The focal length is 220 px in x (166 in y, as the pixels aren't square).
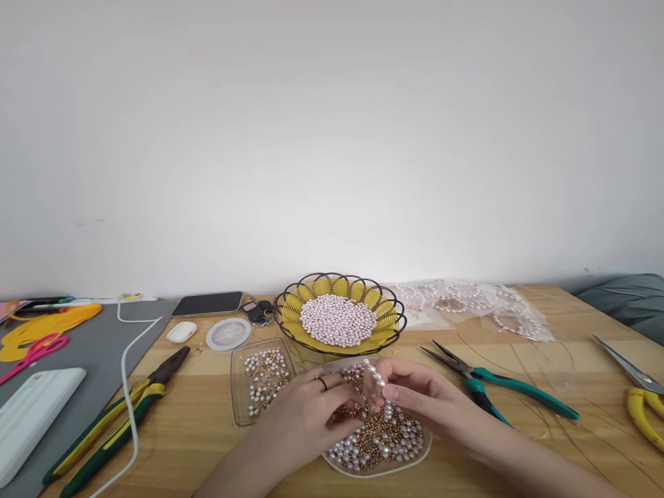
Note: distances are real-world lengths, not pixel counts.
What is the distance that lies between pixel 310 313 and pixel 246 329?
12.7cm

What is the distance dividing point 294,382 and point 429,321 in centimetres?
27.7

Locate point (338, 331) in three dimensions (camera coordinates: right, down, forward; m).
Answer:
(0.008, 0.187, 0.374)

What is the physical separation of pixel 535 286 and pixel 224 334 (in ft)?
2.13

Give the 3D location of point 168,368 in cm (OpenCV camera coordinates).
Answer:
(-25.6, 25.0, 29.7)

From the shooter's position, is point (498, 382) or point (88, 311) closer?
point (498, 382)

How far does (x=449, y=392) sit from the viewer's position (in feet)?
0.74

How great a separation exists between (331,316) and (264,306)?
148 millimetres

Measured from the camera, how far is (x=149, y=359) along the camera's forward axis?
0.33 m

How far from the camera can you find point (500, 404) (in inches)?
12.05

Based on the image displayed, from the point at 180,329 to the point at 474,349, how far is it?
1.657 ft

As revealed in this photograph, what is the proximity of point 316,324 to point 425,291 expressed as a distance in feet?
0.79

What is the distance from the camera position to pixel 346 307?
1.402 ft

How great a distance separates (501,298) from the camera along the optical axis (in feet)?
1.54

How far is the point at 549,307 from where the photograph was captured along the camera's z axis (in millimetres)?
463

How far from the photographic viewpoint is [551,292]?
1.687 feet

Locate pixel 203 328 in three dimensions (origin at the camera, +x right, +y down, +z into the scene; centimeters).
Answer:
(-25.5, 21.1, 38.9)

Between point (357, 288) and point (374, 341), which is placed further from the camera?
point (357, 288)

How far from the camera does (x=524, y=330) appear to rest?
1.366 ft

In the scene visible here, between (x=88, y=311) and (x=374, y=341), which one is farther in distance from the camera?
(x=88, y=311)

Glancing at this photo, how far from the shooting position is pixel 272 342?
14.42 inches
